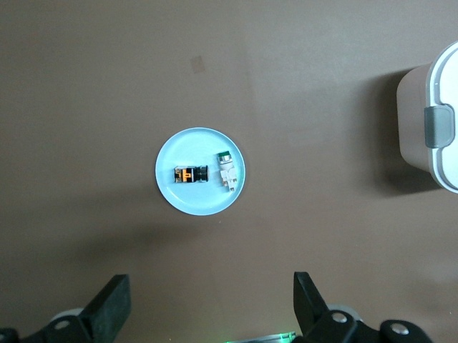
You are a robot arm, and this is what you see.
**Question:** What's the left-right and up-down distance between where the gripper is pointing and the light blue plate located at (196, 146)? Report lengths in centimetres. Leave out the unit. Positive means right and up.
**Answer:** (-6.3, 8.3)

**Question:** remaining end effector advance to the light blue plate located at (196, 146)? Report lengths in centimetres. Leave out the unit.
**Answer:** 42.0

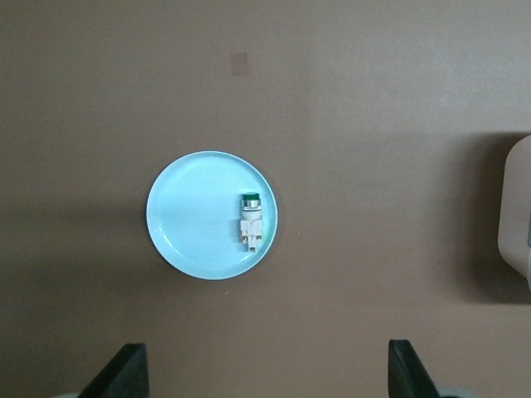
**Question:** What's the left-right and up-down distance between where the gripper is pointing and the light blue plate located at (194, 194)? Report lengths in centimetres. Leave out the unit. Positive means right and up.
**Answer:** (-13.5, 2.8)

**Question:** remaining end effector advance to the light blue plate located at (194, 194)? Report lengths in centimetres. Leave out the unit.
**Answer:** 42.5

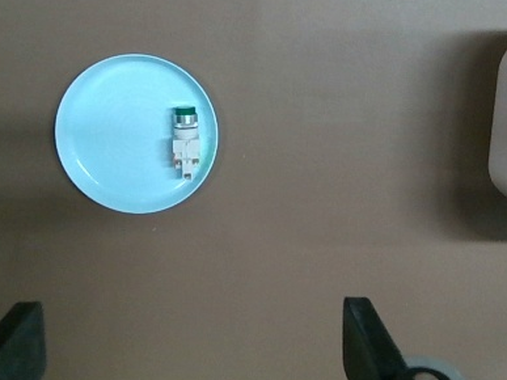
**Question:** What's the left-right and up-down distance between where the gripper is pointing and the light-blue plate located at (117, 106)? Report lengths in centimetres. Leave out the unit. Use signs: + is right and up.
**Answer:** (-11.8, 4.0)

**Question:** remaining end effector advance to the light-blue plate located at (117, 106)? Report lengths in centimetres. Leave out the unit.
**Answer:** 42.7

